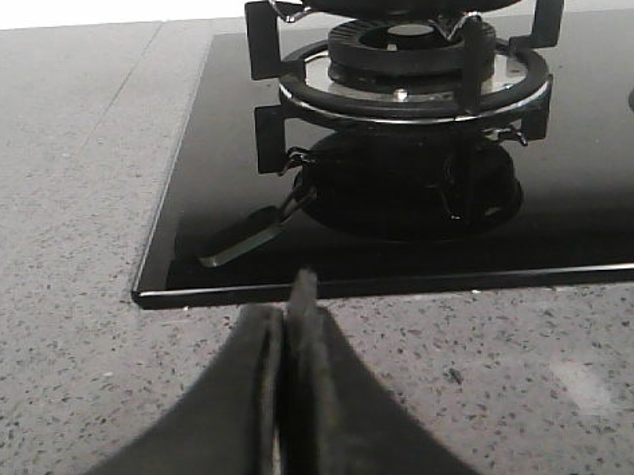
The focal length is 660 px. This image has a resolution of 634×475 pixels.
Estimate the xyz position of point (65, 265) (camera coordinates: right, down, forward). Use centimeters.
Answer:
(-10.5, 1.1, 27.3)

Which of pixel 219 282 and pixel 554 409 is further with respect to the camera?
pixel 219 282

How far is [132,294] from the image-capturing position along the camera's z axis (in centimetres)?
25.0

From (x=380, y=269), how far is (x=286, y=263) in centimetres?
3.7

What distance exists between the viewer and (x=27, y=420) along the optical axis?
7.78 inches

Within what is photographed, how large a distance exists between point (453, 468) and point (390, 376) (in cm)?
14.0

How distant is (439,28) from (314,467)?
328mm

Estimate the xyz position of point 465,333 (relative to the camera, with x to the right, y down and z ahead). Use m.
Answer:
(0.050, 0.032, 0.227)

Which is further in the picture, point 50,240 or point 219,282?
point 50,240

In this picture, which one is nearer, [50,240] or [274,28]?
[50,240]

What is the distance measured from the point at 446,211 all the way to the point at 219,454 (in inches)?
9.29

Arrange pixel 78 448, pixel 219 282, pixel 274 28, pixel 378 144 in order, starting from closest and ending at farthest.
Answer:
pixel 78 448 → pixel 219 282 → pixel 378 144 → pixel 274 28

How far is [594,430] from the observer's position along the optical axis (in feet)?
0.622

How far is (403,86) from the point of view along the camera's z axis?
39.8 centimetres

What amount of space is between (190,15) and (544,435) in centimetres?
60.4

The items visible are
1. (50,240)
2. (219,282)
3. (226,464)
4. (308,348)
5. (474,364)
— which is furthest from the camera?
(50,240)

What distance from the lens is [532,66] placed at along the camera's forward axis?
437 millimetres

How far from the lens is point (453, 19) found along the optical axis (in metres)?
0.365

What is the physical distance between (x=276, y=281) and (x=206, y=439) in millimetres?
178

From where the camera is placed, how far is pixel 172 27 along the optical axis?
0.654 metres

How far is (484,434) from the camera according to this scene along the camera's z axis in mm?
189

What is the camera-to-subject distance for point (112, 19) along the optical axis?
26.62 inches

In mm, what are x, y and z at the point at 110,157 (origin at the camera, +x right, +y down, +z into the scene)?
(-118, -46, 371)
